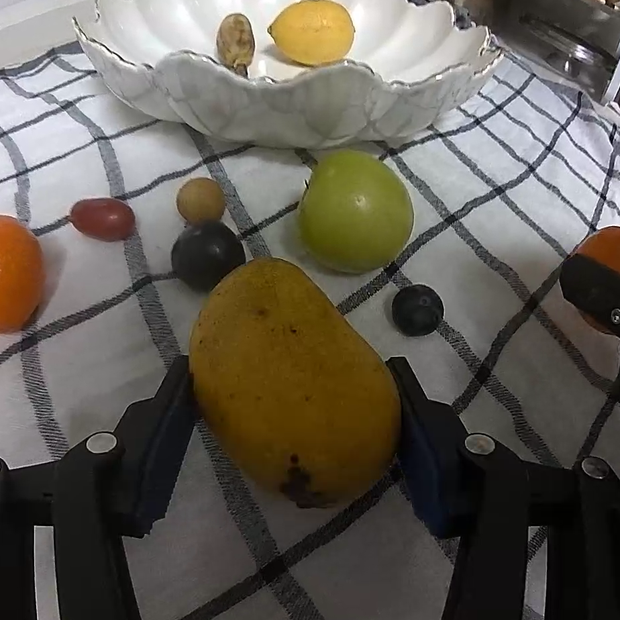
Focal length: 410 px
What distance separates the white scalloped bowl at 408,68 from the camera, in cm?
30 cm
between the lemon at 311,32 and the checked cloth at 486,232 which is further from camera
The lemon
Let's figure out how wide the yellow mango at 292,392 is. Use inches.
2 in
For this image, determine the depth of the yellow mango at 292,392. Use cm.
9 cm
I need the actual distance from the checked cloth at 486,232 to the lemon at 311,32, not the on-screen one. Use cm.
18 cm
